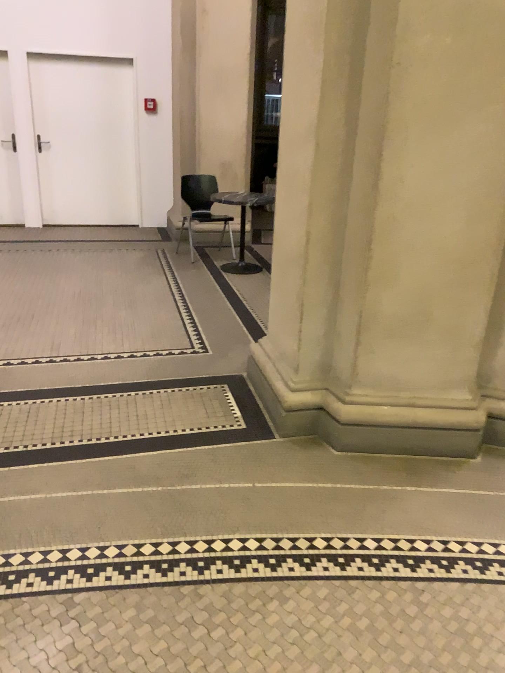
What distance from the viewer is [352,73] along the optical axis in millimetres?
2287

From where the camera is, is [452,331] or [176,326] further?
[176,326]

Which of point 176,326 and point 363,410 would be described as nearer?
point 363,410

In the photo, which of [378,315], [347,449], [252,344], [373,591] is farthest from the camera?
[252,344]

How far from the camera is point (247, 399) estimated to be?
3043mm

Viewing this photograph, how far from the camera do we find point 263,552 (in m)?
1.99

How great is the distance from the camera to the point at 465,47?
2.10 m

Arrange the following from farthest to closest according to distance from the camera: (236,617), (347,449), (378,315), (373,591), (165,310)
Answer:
(165,310) → (347,449) → (378,315) → (373,591) → (236,617)

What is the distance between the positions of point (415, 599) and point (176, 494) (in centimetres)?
97

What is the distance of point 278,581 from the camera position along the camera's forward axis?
1881mm

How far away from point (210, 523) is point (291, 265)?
1193 mm

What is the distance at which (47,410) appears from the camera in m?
2.85

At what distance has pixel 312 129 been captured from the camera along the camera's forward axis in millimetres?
2422

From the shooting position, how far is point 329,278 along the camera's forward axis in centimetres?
259

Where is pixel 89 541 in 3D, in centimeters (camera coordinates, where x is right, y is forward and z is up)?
(-58, 200, -76)

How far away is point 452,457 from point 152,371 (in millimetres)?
1716

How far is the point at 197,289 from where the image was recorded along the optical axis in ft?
16.0

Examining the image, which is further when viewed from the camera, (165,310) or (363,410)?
(165,310)

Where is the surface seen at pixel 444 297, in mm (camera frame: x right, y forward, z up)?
(844, 2449, 140)

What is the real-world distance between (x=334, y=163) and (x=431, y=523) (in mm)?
1536

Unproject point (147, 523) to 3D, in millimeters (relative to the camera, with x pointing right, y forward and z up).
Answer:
(-390, 2100, -728)

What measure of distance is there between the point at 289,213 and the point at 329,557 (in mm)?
1464

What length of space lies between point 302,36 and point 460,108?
0.73 metres
